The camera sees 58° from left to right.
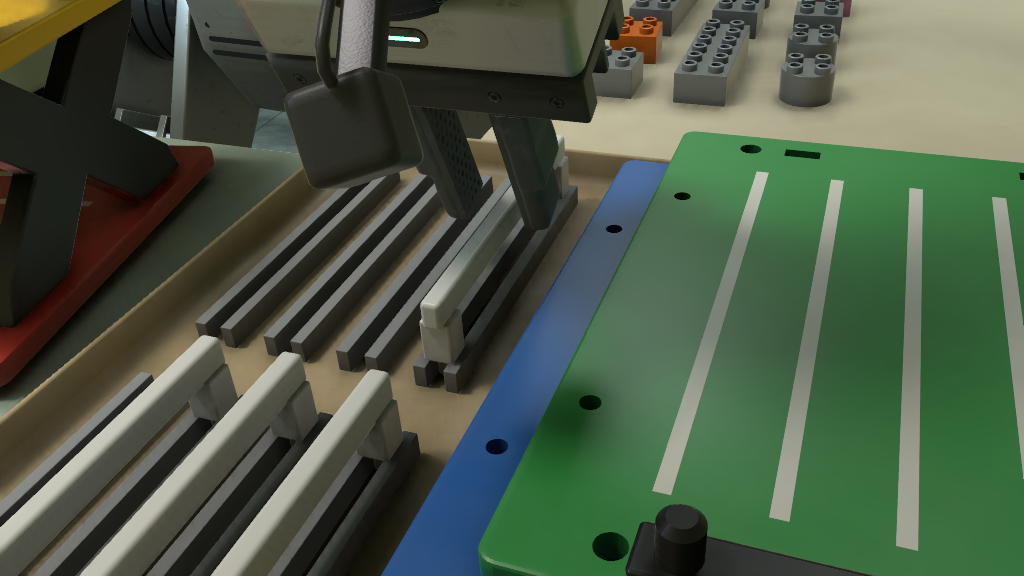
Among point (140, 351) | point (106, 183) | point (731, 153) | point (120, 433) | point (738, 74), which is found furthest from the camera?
point (738, 74)

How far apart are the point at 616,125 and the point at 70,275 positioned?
306mm

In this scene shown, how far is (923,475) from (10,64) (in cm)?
34.9

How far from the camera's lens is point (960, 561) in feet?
0.712

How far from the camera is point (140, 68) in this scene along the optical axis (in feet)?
2.654

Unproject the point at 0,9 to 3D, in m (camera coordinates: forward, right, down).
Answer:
(0.386, -0.215, -0.117)

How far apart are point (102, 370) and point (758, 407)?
249 mm

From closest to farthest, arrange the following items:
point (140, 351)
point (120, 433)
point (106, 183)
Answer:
point (120, 433), point (140, 351), point (106, 183)

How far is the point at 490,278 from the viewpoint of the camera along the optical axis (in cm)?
39.2

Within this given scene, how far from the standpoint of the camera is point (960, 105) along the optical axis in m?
0.539

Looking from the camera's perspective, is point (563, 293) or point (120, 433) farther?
point (563, 293)

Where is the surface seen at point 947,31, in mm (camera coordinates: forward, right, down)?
(642, 305, -180)

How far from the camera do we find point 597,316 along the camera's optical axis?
1.007ft

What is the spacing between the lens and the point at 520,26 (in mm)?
257

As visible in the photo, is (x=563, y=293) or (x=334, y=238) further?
(x=334, y=238)

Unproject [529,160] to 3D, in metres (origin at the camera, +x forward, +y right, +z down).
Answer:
(0.334, 0.006, -0.047)

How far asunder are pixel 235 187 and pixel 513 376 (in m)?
0.269

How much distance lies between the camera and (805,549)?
8.76 inches

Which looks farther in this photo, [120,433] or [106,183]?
[106,183]

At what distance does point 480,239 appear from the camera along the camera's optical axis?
0.361 meters

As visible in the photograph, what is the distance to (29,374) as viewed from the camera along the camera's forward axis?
1.229ft

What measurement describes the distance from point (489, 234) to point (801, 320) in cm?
12.7

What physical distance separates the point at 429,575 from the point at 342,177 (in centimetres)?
10.3
